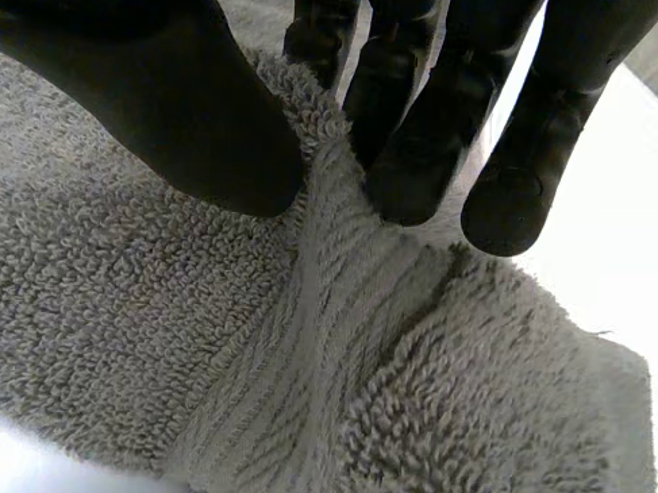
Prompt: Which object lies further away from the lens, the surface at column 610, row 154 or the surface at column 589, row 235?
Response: the surface at column 610, row 154

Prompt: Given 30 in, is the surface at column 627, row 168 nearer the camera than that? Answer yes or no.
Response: yes

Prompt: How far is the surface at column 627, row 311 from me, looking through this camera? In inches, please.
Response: about 15.4 in

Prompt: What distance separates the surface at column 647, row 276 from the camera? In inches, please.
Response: about 16.5 in

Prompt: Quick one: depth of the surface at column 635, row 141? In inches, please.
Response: about 20.3 in

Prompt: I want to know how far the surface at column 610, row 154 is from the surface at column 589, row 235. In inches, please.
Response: about 4.4 in

